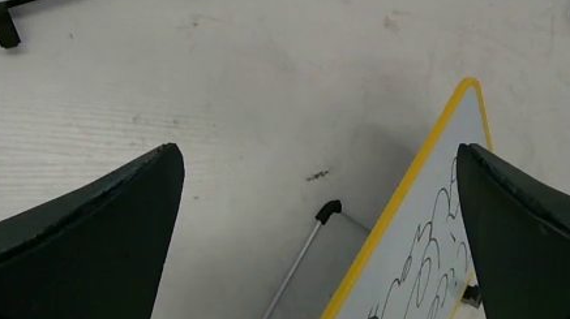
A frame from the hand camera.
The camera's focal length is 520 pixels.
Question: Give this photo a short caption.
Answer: Yellow-edged board with black scribbles, between dark gripper fingers

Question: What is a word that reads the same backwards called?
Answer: A palindrome

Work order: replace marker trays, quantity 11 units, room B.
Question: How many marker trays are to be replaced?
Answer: The work order calls for 11 marker trays.

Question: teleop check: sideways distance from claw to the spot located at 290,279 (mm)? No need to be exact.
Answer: Left by 35 mm.

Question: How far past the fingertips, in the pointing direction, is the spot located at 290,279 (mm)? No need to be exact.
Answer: 69 mm.

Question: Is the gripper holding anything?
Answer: No, nothing is held.

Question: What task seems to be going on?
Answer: Possibly reaching toward a small board

